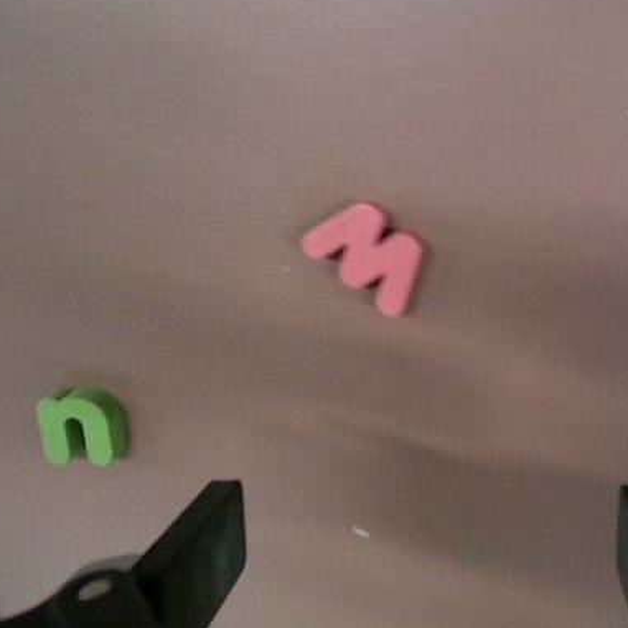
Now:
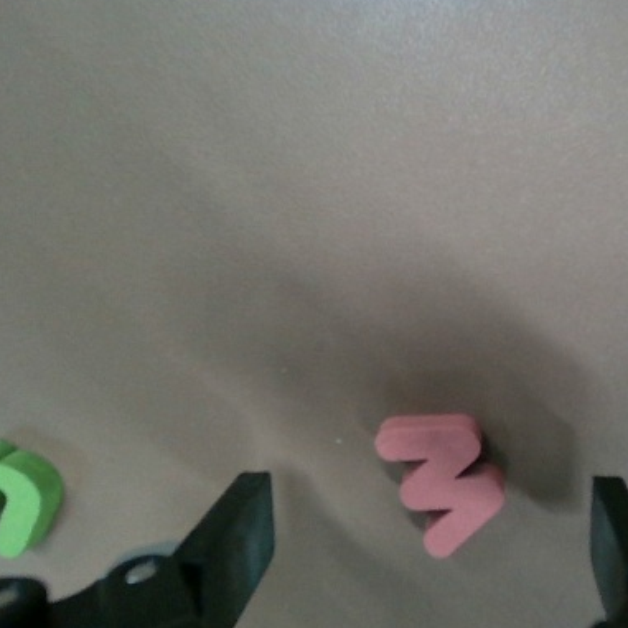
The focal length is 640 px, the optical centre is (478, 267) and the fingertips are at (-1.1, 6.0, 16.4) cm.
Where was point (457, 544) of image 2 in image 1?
[404, 299]
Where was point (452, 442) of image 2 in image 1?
[359, 222]
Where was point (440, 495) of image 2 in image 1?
[370, 266]
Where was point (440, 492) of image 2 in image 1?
[369, 264]
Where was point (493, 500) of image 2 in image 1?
[413, 250]
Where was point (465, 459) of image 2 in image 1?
[374, 230]
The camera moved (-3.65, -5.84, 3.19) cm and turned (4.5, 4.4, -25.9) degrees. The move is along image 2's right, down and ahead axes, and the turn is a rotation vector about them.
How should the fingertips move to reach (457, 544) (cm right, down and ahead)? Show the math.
In image 1: (404, 299)
Lens distortion: small
Without the rotation = (404, 299) rotated by (-4.5, -4.4, 25.9) degrees = (337, 301)
Parallax in y = 301 − 544 = -243 px
Pixels from centre = 301 − 267 = 34 px
Depth = (focal length × move down − pixels from centre × move ahead) / parallax = (640 × (-5.84) − 34 × 3.19) / (-243) = (-3737.6 − 108.46) / (-243) = -3846.06 / (-243) = 15.8 cm
Right of the camera = (x − centre x) × depth / focal length = (457 − 478) × 15.8 / 640 = -0.5 cm
Down from the camera = (y − centre y) × depth / focal length = (544 − 267) × 15.8 / 640 = 6.8 cm
Offset = (right, down, depth) − fingertips = (-0.5, 6.8, 15.8) − (-1.1, 6.0, 16.4) = (0.6, 0.8, -0.6) cm
Is that point where the fingertips would close? yes
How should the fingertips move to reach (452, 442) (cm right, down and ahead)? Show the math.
In image 1: (359, 222)
Lens distortion: small
Without the rotation = (359, 222) rotated by (-4.5, -4.4, 25.9) degrees = (331, 211)
Parallax in y = 211 − 442 = -231 px
Pixels from centre = 211 − 267 = -56 px
Depth = (focal length × move down − pixels from centre × move ahead) / parallax = (640 × (-5.84) − (-56) × 3.19) / (-231) = (-3737.6 − (-178.64)) / (-231) = -3558.96 / (-231) = 15.4 cm
Right of the camera = (x − centre x) × depth / focal length = (452 − 478) × 15.4 / 640 = -0.6 cm
Down from the camera = (y − centre y) × depth / focal length = (442 − 267) × 15.4 / 640 = 4.2 cm
Offset = (right, down, depth) − fingertips = (-0.6, 4.2, 15.4) − (-1.1, 6.0, 16.4) = (0.5, -1.8, -1.0) cm
Is that point where the fingertips would close? no
